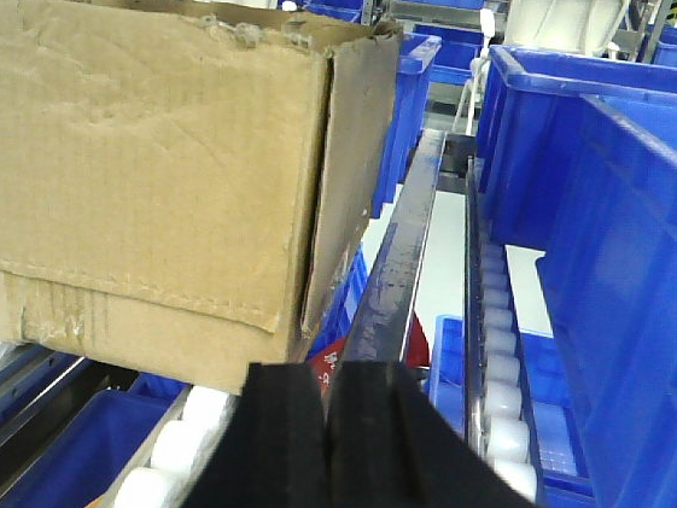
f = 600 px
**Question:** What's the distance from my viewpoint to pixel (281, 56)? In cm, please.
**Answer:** 25.7

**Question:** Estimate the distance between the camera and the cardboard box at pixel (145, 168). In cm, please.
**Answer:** 28.9

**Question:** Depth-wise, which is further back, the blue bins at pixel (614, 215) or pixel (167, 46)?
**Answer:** blue bins at pixel (614, 215)

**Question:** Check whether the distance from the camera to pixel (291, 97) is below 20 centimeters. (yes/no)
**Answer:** No.

